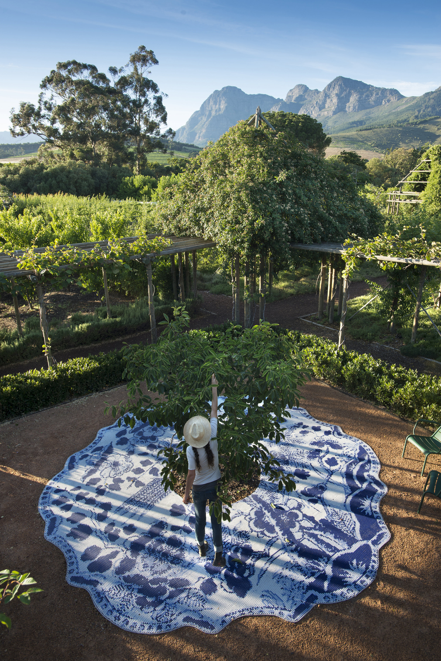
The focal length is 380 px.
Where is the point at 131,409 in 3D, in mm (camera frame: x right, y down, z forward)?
(-1067, 946, 4520)

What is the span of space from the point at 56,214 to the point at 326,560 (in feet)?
58.3

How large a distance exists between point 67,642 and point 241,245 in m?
8.80

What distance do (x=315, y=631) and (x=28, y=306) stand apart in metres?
14.3

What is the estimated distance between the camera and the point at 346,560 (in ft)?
13.7

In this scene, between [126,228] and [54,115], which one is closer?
[126,228]

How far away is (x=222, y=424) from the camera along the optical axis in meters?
4.68

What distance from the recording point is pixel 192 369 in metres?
4.43

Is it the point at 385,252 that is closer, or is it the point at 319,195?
the point at 385,252

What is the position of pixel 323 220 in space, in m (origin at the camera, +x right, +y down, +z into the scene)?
(3.12, -3.32, 11.40)

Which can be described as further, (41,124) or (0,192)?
(41,124)

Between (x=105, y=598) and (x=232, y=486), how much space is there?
6.70 ft

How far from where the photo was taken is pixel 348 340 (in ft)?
35.9

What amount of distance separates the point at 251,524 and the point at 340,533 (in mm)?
1057

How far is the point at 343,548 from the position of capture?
14.1 feet

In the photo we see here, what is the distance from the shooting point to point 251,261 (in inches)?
451

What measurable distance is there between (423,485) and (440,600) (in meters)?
1.79

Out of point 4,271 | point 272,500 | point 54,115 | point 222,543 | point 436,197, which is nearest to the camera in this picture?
point 222,543

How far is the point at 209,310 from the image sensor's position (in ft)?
46.2

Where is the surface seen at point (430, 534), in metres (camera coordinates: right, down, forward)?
(2.50, 2.43, 4.50)

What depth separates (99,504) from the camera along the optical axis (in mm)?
4984

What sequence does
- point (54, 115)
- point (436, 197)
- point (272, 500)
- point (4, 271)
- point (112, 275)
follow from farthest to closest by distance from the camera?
1. point (54, 115)
2. point (436, 197)
3. point (112, 275)
4. point (4, 271)
5. point (272, 500)

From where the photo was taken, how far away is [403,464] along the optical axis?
573cm
